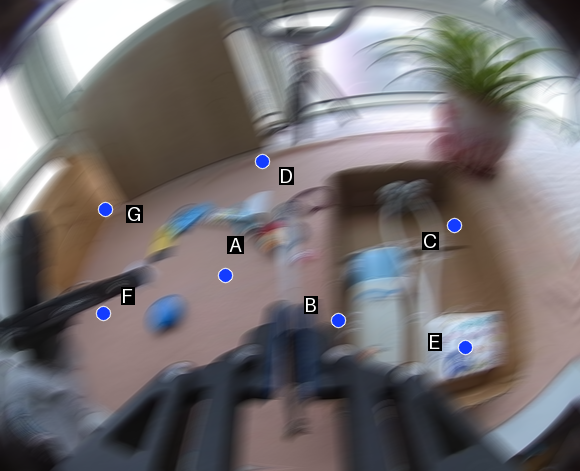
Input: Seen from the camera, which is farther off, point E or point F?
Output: Point F
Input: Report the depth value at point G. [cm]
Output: Approx. 56.6 centimeters
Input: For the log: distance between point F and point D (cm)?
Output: Approx. 47.3 centimeters
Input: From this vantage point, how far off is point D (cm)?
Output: Approx. 44.7 centimeters
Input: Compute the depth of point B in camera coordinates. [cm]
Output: Approx. 18.7 centimeters
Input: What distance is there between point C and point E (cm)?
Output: Approx. 16.9 centimeters
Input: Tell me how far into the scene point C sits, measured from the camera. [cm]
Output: Approx. 23.2 centimeters
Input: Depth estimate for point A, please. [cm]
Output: Approx. 29.9 centimeters
